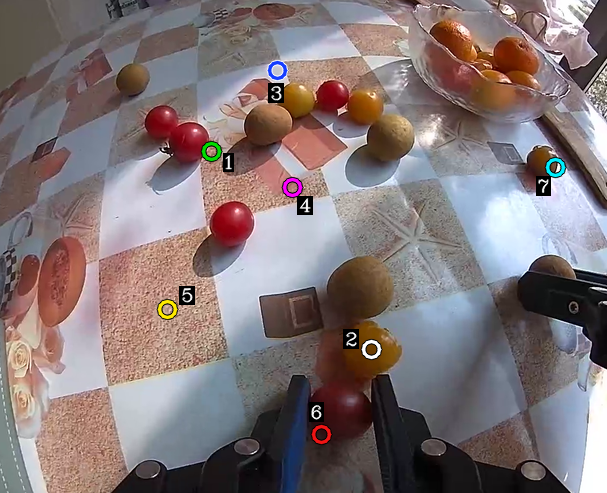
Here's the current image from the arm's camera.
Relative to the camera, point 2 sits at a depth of 11.4 cm.
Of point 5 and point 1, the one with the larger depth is point 1.
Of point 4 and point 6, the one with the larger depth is point 4.
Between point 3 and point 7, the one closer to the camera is point 7.
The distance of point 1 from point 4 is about 5.6 cm.
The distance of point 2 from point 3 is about 19.9 cm.
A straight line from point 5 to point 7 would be 23.9 cm long.
